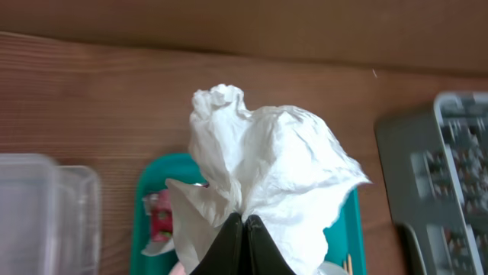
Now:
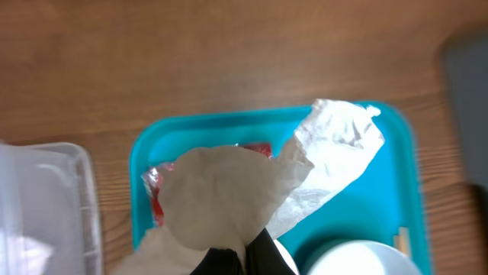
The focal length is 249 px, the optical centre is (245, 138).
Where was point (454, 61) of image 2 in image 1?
[383, 134]
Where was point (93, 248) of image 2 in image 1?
[91, 264]
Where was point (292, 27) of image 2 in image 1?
[274, 94]
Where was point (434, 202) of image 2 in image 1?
[370, 236]
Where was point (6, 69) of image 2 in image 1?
[35, 98]
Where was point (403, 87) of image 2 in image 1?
[351, 148]
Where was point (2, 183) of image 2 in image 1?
[54, 196]
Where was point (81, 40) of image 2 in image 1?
[105, 82]
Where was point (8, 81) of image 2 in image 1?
[34, 108]
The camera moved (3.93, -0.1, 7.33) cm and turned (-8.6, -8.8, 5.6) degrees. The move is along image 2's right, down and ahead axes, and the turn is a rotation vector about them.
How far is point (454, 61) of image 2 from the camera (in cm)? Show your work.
Match in image 1: (383, 134)
Lens distortion: small
With the camera's turn undone = (383, 134) rotated by (8.6, 8.8, -5.6) degrees = (438, 76)
Disparity in x = 438 - 454 = -16 px
Pixels from centre = 438 - 245 = 193 px
Depth = (focal length * move right - pixels from centre * move ahead) / disparity = (249 * 3.93 - 193 * 7.33) / (-16) = (978.57 - 1414.69) / (-16) = -436.12 / (-16) = 27.3 cm
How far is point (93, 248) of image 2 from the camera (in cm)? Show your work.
Match in image 1: (91, 264)
Lens distortion: small
With the camera's turn undone = (91, 264) rotated by (8.6, 8.8, -5.6) degrees = (156, 224)
Disparity in x = 156 - 93 = 63 px
Pixels from centre = 156 - 245 = -89 px
Depth = (focal length * move right - pixels from centre * move ahead) / disparity = (249 * 3.93 - (-89) * 7.33) / 63 = (978.57 - (-652.37)) / 63 = 1630.94 / 63 = 25.9 cm
